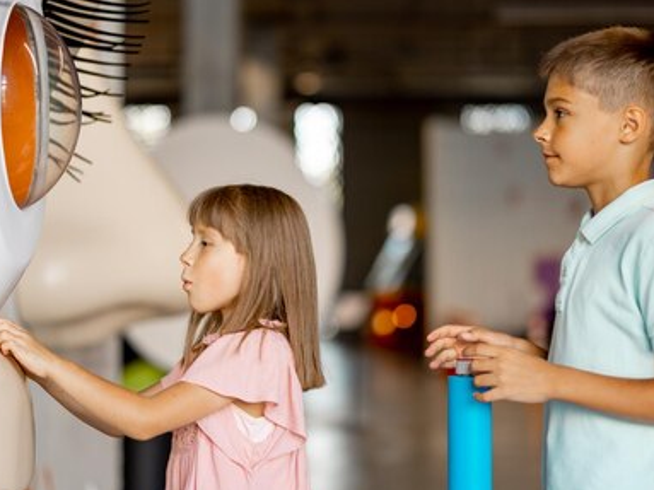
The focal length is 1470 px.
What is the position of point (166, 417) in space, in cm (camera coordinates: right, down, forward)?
(-18, 20, 168)

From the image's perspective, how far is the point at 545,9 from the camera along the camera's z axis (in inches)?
336

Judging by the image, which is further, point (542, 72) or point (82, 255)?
point (82, 255)

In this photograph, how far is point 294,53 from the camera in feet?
63.2

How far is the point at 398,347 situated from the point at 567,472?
1564cm

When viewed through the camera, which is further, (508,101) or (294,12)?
(508,101)

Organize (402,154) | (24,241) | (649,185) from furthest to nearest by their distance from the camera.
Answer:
(402,154), (649,185), (24,241)

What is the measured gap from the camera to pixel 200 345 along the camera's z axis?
1.80m

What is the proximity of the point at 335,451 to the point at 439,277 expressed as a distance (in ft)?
24.6

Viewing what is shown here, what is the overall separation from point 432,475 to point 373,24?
1072cm

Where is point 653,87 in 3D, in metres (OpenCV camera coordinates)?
(0.37, -0.18, 1.65)

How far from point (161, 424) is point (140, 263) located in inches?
19.8

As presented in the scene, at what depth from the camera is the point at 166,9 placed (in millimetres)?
16003

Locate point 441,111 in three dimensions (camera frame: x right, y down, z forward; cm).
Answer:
(180, -210, 2312)

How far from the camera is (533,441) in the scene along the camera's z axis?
8.18m

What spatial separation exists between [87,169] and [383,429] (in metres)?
7.06

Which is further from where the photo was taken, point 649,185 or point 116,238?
point 116,238

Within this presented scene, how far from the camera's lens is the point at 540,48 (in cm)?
1913

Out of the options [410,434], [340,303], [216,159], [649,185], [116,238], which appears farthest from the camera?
[340,303]

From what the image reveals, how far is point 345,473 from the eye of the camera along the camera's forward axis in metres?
7.05

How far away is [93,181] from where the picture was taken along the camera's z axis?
2100 millimetres

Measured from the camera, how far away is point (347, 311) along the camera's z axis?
39.2 ft

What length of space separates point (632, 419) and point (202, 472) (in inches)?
20.3
